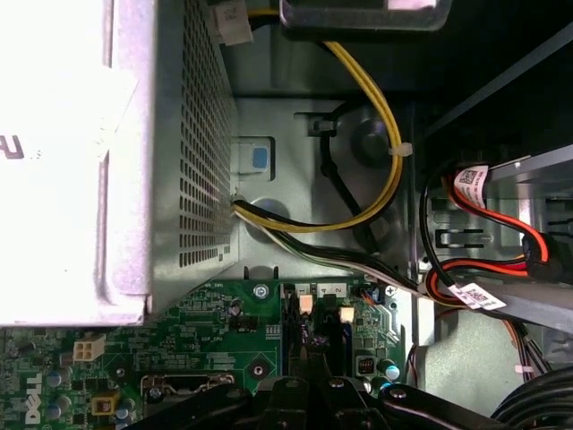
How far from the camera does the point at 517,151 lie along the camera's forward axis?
13.1cm

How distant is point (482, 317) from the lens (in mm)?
218

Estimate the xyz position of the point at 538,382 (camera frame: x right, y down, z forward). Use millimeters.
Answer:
(110, 70, 152)

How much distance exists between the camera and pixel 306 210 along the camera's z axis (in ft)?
0.695

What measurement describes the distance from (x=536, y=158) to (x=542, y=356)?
96mm

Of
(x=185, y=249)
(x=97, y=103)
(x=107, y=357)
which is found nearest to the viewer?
(x=97, y=103)

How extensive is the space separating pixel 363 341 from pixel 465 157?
11.2 cm

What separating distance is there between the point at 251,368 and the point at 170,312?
2.14 inches

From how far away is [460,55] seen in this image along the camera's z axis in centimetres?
15.8

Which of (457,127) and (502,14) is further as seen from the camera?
(457,127)

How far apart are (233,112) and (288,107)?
0.043 meters

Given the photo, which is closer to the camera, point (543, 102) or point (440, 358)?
point (543, 102)

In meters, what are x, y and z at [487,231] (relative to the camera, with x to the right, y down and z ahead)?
(0.120, 0.007, 0.209)

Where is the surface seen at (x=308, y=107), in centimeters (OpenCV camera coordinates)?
(1.4, -6.8, 21.6)

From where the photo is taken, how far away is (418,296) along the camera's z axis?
191mm

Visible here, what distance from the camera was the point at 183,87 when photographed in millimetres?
81

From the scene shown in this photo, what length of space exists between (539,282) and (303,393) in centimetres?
10.0

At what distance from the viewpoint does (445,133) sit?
186mm

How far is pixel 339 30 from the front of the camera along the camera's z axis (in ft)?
0.209

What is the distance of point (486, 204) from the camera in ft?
0.684

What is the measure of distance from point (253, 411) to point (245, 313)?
103mm

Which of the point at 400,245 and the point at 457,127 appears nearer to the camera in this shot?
the point at 457,127

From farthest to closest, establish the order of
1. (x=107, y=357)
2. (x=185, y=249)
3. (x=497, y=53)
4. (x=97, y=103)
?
(x=107, y=357) → (x=497, y=53) → (x=185, y=249) → (x=97, y=103)
